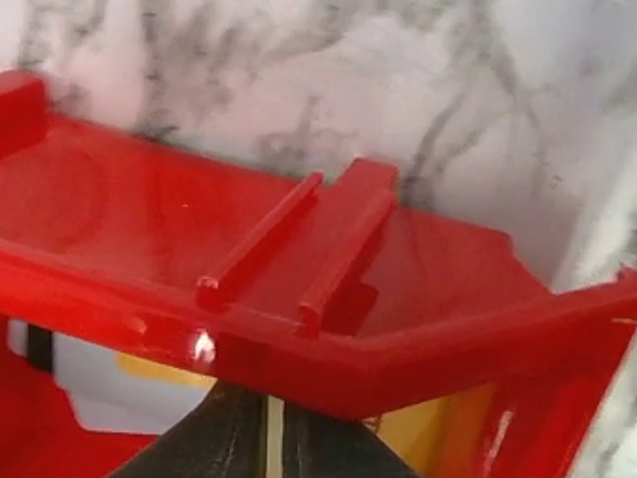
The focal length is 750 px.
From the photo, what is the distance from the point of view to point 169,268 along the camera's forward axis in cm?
12.3

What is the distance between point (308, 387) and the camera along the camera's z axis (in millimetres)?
99

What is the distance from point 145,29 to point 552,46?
0.092 metres

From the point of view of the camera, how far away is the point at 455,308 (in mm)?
125

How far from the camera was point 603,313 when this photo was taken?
0.123 m

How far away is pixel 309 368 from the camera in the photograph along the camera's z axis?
9.7 cm

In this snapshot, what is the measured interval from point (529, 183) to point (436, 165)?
0.021 metres

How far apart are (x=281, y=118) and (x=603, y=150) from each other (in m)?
0.072

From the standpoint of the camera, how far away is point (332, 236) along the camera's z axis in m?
0.134

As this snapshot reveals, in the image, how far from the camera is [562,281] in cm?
17.6

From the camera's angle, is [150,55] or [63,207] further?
[150,55]

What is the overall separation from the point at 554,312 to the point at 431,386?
1.01 inches

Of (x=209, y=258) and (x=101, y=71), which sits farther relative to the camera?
(x=101, y=71)

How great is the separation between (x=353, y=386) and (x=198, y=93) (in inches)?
4.09

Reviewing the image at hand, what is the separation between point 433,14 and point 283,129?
43 mm

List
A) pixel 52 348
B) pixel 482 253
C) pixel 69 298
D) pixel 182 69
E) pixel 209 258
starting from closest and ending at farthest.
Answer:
pixel 69 298 < pixel 209 258 < pixel 482 253 < pixel 182 69 < pixel 52 348

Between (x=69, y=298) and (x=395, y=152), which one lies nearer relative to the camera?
(x=69, y=298)

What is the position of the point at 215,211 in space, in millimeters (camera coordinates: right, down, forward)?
(-21, -5, 150)

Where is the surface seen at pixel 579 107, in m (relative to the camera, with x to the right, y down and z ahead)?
(0.055, -0.028, 0.158)

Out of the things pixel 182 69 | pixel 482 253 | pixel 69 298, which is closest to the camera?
pixel 69 298

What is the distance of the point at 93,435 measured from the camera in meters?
0.228

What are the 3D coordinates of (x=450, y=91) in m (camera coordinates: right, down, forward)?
(0.029, -0.032, 0.164)

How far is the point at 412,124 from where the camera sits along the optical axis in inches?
6.65
